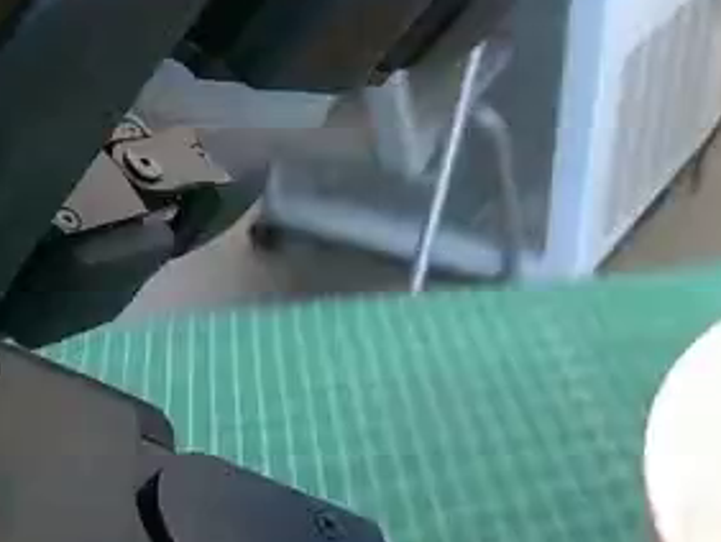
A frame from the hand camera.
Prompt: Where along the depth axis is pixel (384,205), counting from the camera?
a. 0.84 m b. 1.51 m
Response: b.

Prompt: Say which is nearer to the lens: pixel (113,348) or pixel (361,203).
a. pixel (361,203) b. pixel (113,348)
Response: b.

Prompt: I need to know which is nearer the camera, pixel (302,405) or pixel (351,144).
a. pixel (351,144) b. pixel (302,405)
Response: b.

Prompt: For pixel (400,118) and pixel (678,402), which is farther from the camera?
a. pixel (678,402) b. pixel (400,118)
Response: b.

